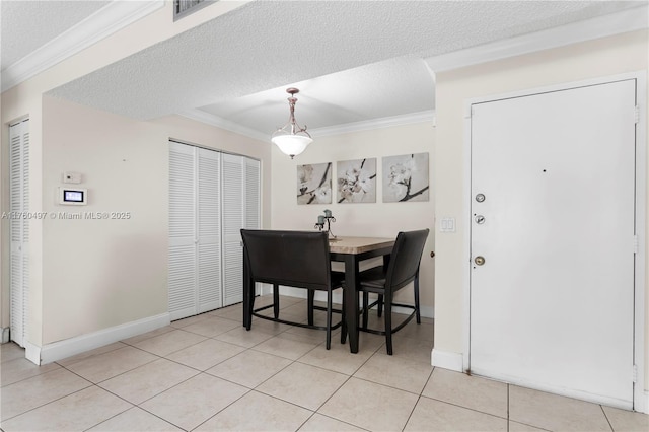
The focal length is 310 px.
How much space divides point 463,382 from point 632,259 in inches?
49.0

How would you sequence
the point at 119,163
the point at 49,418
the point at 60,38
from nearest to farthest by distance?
the point at 49,418 → the point at 60,38 → the point at 119,163

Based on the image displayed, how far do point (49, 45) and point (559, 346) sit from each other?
4036 mm

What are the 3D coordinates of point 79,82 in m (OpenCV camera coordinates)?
(-1.76, -0.96, 2.26)

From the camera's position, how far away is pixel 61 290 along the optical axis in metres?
2.54

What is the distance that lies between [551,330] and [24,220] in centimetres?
414

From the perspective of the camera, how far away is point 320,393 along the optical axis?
200 centimetres

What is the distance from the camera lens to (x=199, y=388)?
2061mm

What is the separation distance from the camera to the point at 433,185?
11.8ft

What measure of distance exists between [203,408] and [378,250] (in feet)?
6.23

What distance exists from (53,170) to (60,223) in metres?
0.42

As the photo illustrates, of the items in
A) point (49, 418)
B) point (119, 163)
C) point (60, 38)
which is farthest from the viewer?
point (119, 163)

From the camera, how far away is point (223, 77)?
2.14 meters

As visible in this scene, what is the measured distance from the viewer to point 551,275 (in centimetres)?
199

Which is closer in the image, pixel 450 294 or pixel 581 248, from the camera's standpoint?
pixel 581 248

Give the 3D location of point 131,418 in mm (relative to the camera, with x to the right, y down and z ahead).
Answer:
(-1077, 1128, 1752)

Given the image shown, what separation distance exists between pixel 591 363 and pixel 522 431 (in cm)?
67

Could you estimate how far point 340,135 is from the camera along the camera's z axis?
4.21m

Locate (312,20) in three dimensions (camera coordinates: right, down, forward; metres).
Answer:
(-0.06, -0.95, 1.52)

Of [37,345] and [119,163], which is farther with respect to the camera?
[119,163]

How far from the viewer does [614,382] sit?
1832mm

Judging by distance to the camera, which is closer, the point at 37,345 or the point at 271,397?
the point at 271,397

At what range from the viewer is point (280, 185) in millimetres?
4707
